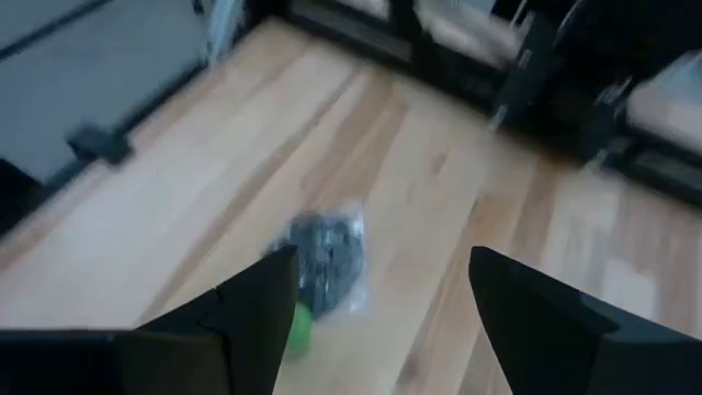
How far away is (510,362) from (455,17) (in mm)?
509

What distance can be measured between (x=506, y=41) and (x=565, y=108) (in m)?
0.151

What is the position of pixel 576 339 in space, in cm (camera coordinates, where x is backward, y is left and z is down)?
(-6.2, -4.0, 2.5)

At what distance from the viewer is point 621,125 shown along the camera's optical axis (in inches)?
15.68

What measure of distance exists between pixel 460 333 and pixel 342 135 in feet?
0.726

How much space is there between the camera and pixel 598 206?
14.27 inches

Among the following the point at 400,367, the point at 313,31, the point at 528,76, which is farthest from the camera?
the point at 313,31

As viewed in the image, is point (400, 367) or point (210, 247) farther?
point (210, 247)

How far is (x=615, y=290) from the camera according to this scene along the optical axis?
1.042 feet

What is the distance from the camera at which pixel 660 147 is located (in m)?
0.393

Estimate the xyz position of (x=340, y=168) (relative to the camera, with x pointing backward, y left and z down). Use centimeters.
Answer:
(-35.7, 1.0, -3.2)

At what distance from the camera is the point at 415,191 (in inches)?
13.81

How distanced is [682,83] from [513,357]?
572 mm

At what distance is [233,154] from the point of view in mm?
352

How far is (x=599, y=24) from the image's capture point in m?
0.311

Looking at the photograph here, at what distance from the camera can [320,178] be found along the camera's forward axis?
1.143 feet

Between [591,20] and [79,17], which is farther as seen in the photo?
[79,17]
